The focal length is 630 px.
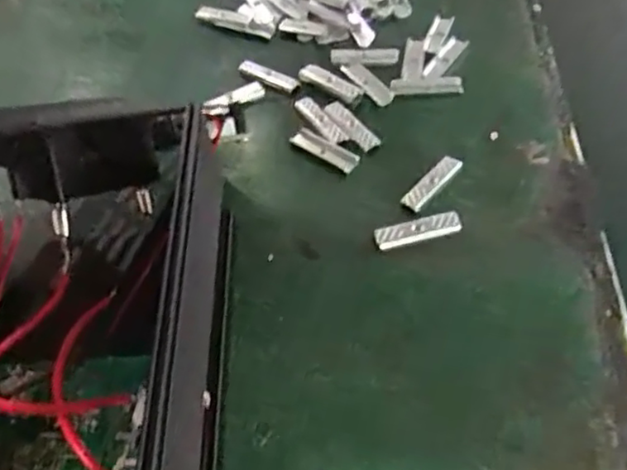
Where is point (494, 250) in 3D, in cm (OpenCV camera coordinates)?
(6.3, 0.5, 21.8)

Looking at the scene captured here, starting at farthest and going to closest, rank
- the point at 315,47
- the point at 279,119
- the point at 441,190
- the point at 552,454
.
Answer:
the point at 315,47
the point at 279,119
the point at 441,190
the point at 552,454

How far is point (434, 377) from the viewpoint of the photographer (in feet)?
0.636

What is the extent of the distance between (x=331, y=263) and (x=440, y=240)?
3.9 centimetres

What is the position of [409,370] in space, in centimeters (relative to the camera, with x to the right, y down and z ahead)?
(3.0, 4.2, 19.7)

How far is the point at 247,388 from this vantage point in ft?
0.636

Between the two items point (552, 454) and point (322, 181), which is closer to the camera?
point (552, 454)

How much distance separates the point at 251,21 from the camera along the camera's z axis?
0.304m

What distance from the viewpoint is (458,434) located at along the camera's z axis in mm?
182

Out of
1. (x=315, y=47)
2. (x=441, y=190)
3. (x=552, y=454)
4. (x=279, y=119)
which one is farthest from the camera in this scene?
(x=315, y=47)

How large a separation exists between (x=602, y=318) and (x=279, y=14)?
0.201 metres

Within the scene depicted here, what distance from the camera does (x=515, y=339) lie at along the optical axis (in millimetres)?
199

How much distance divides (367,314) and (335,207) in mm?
47

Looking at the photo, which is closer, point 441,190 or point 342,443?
point 342,443

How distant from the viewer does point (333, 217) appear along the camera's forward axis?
233 mm

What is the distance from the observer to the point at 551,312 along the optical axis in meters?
0.203

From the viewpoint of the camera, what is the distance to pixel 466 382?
0.628 ft

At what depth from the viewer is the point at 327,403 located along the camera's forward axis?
191 mm

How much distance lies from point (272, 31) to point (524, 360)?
19.2 centimetres

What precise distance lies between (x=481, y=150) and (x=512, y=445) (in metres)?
0.115

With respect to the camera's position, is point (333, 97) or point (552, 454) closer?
point (552, 454)

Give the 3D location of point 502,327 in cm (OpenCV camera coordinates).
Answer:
(6.1, 3.0, 20.1)

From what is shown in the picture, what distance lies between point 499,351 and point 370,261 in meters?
0.052
